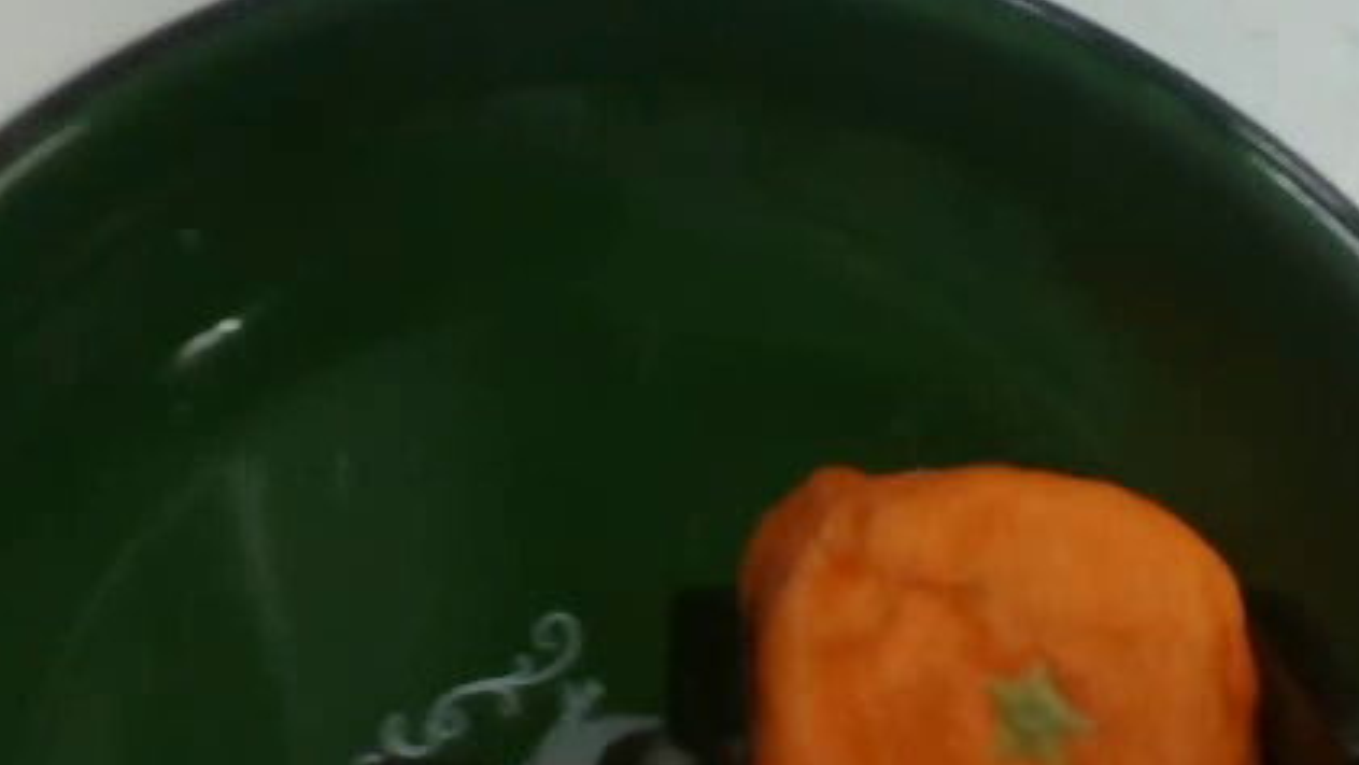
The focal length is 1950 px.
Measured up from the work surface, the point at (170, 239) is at 0.7 inches.
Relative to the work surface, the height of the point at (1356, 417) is 1.0 inches.
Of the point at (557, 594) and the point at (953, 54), the point at (557, 594) is lower.
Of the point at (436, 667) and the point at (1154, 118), the point at (436, 667) is lower.
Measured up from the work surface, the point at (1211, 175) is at 1.2 inches.
